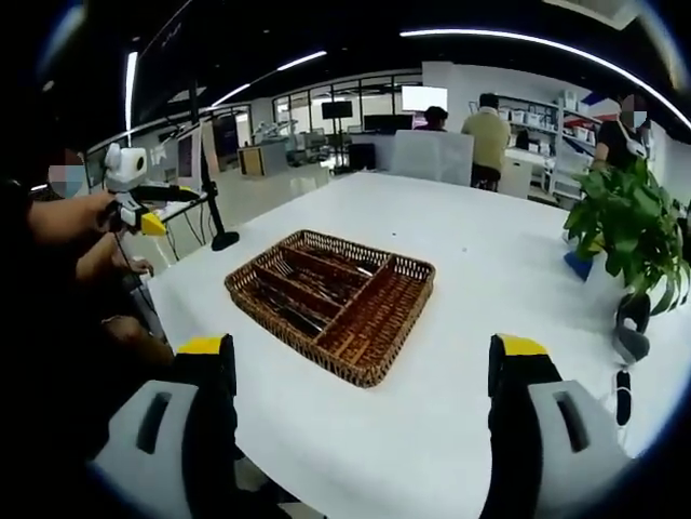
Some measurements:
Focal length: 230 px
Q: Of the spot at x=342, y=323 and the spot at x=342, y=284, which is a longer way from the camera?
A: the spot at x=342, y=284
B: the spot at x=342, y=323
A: A
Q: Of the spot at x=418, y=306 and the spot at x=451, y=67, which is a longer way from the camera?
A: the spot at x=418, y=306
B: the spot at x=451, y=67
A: B
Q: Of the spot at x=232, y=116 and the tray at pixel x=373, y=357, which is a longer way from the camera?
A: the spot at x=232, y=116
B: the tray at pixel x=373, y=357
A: A
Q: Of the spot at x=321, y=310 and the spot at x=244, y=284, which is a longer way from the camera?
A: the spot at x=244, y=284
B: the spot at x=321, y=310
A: A
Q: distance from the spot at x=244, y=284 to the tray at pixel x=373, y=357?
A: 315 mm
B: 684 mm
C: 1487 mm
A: A
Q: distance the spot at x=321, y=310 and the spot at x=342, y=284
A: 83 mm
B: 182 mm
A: A
